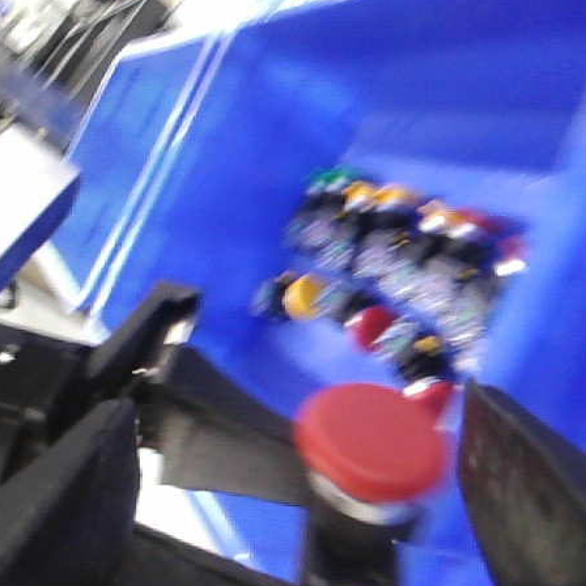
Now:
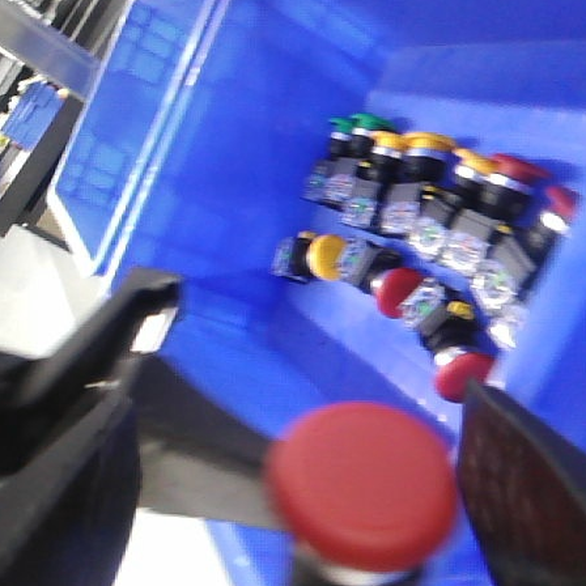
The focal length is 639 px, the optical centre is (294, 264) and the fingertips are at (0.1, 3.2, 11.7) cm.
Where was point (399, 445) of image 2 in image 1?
[399, 414]
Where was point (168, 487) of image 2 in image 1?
[198, 459]
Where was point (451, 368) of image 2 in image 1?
[425, 395]
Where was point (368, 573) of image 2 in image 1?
[373, 507]
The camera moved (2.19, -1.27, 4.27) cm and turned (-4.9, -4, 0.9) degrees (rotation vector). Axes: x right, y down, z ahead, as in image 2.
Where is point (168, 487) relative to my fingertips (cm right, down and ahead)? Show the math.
Match in image 1: (198, 459)
Lens distortion: small
With the camera's turn undone = (198, 459) rotated by (4.9, 4, -0.9) degrees = (247, 400)
Disparity in y = 400 − 487 = -87 px
Pixels from centre = 400 − 264 = 136 px
Depth = (focal length × move down − pixels from centre × move ahead) / disparity = (639 × (-1.27) − 136 × 4.27) / (-87) = (-811.53 − 580.72) / (-87) = -1392.25 / (-87) = 16.0 cm
Right of the camera = (x − centre x) × depth / focal length = (168 − 294) × 16.0 / 639 = -3.2 cm
Down from the camera = (y − centre y) × depth / focal length = (487 − 264) × 16.0 / 639 = 5.6 cm
From the fingertips = (right, down, depth) − fingertips = (-3.2, 5.6, 16.0) − (0.1, 3.2, 11.7) = (-3.3, 2.4, 4.3) cm
If I closed now, would that point be between the fingertips? no
